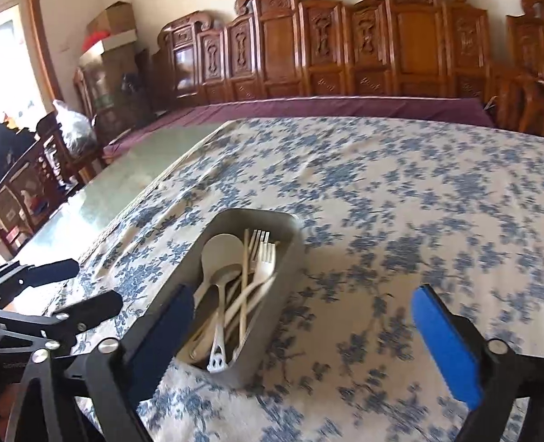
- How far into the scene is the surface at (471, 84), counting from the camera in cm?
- 89.9 cm
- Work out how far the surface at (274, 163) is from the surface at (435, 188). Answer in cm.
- 31.8 cm
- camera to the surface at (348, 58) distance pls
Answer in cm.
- 113.4 cm
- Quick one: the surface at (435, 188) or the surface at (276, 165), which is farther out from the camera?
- the surface at (276, 165)
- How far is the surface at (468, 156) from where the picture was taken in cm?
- 44.0 cm
